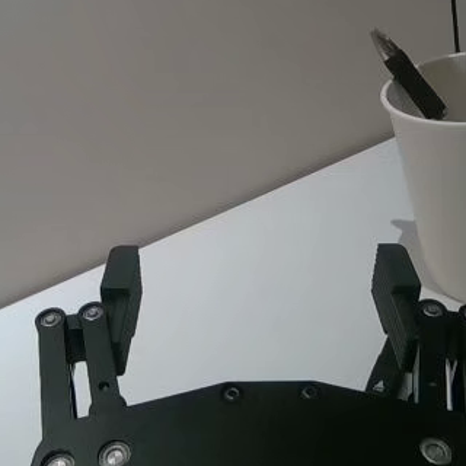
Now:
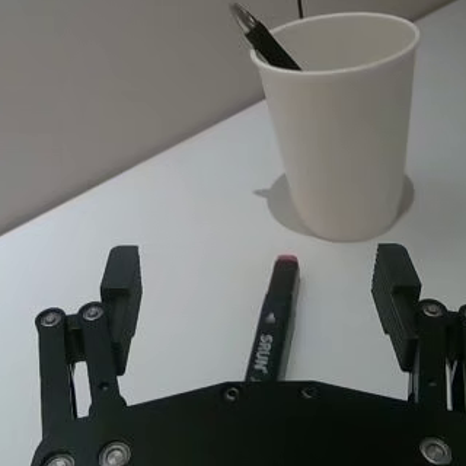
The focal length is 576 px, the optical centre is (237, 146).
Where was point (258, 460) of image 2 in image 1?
on the gripper
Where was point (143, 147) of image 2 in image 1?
[278, 174]
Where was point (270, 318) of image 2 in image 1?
[380, 382]
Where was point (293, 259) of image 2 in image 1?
hidden
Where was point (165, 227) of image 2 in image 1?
[288, 262]
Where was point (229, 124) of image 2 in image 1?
[370, 156]
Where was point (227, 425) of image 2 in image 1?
on the gripper
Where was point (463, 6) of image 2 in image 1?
out of view
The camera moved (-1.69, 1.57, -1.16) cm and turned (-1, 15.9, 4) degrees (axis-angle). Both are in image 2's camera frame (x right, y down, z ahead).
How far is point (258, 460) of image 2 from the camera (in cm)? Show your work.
In image 1: it moves with the camera, so can't triangulate
Estimated depth ≈ 10.2 cm
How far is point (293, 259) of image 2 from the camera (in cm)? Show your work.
In image 1: hidden, so can't triangulate
Estimated depth ≈ 30.9 cm
